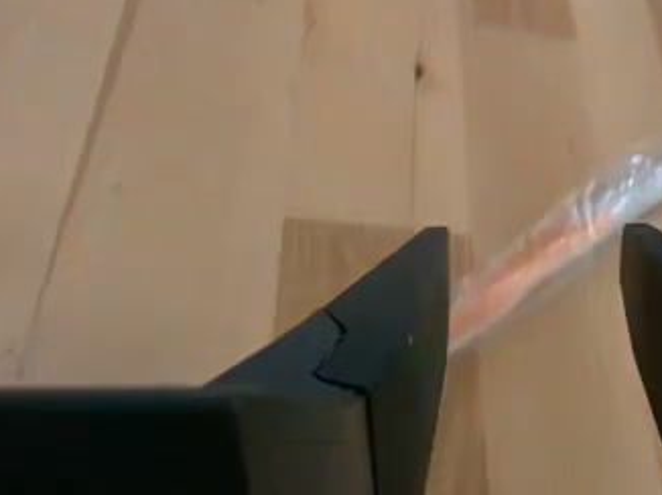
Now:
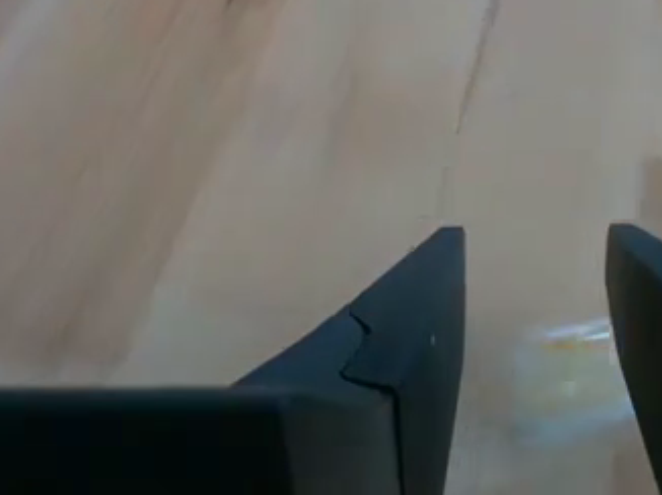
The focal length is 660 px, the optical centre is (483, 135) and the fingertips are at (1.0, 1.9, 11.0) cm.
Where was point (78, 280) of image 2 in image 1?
out of view
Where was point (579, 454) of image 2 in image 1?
out of view
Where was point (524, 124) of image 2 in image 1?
[143, 212]
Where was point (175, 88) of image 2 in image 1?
out of view
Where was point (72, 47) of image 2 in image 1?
out of view
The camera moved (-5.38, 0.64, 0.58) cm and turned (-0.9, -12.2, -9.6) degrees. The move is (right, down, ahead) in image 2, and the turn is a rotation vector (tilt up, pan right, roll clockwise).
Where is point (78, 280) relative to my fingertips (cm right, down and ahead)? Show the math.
Match in image 1: out of view, so can't triangulate
Estimated depth ≈ 11.0 cm
Right of the camera = (x - centre x) · depth / focal length = (78 - 483) · 11.0 / 660 = -6.8 cm
Down from the camera = (y - centre y) · depth / focal length = (280 - 135) · 11.0 / 660 = 2.4 cm
From the fingertips = (right, down, depth) - fingertips = (-6.8, 2.4, 11.0) - (1.0, 1.9, 11.0) = (-7.8, 0.5, 0.0) cm
Between the fingers? no
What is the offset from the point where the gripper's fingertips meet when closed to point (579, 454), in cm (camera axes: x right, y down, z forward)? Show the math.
Match in image 1: out of view, so can't triangulate
Estimated depth ≈ 12.2 cm
Right of the camera = (x - centre x) · depth / focal length = (579 - 483) · 12.2 / 660 = 1.8 cm
Down from the camera = (y - centre y) · depth / focal length = (454 - 135) · 12.2 / 660 = 5.9 cm
From the fingertips = (right, down, depth) - fingertips = (1.8, 5.9, 12.2) - (1.0, 1.9, 11.0) = (0.8, 4.0, 1.2) cm
Between the fingers? no
